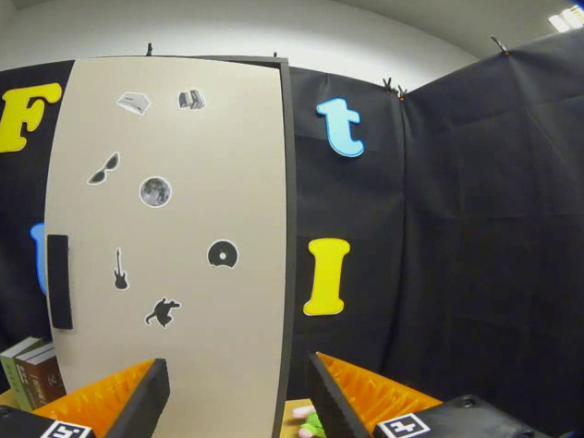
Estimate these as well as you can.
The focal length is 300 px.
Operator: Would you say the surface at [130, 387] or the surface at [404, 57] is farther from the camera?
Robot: The surface at [404, 57].
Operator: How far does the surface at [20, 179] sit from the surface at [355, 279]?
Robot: ~116.3 cm.
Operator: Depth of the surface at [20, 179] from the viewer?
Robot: ~59.8 cm.
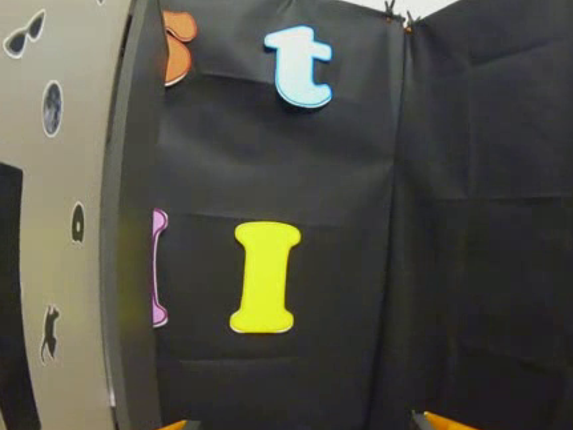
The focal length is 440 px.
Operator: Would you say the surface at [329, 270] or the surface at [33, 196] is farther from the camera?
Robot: The surface at [329, 270].
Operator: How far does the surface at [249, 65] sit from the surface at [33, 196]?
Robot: ~88.2 cm.
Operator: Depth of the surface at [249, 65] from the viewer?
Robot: ~101.2 cm.
